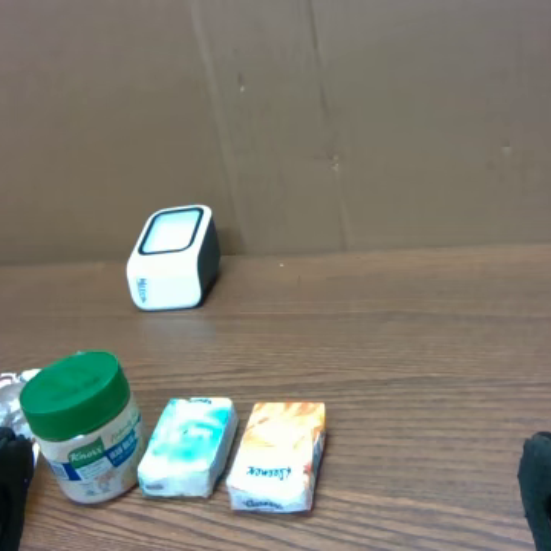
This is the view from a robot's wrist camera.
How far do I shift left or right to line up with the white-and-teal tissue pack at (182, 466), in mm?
left by 68mm
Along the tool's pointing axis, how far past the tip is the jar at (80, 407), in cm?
approx. 17.2cm
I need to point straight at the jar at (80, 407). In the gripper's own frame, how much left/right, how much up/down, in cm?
left by 12.8cm, down by 13.2cm
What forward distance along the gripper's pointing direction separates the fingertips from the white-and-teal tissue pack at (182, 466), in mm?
approx. 170mm
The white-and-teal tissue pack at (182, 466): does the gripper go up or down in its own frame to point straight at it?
down
